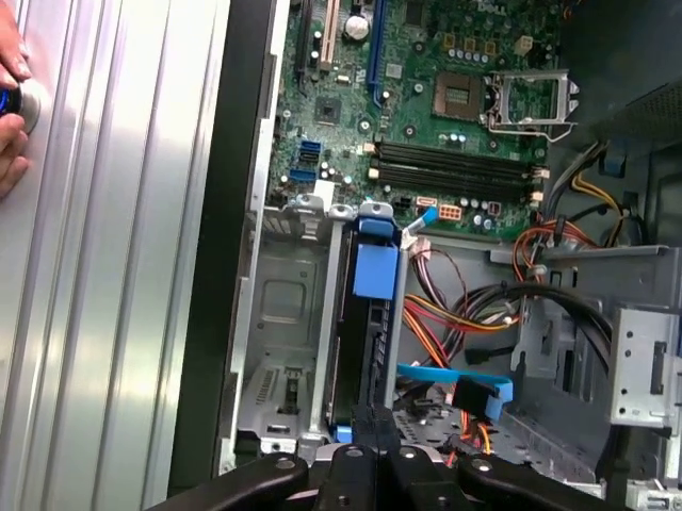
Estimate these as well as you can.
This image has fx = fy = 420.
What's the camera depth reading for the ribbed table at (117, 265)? Around 353 mm
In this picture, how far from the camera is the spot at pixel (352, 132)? Around 355 mm
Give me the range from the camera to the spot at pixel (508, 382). Around 195 mm
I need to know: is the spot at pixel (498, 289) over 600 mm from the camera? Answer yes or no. No
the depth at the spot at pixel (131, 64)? Around 354 mm
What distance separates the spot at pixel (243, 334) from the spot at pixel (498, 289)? Around 211 mm
